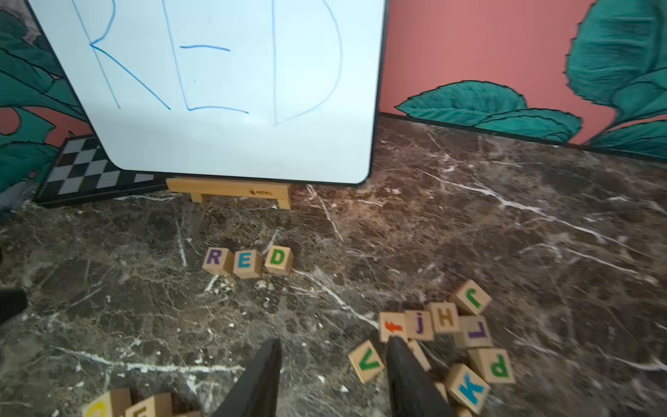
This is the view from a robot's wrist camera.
the light-wood letter block near (364,358) aperture needed: 0.030 metres
dist the light-wood letter block near (364,358) to the whiteboard near (216,87): 0.354 metres
the wooden stand near (200,187) camera range: 0.355 metres
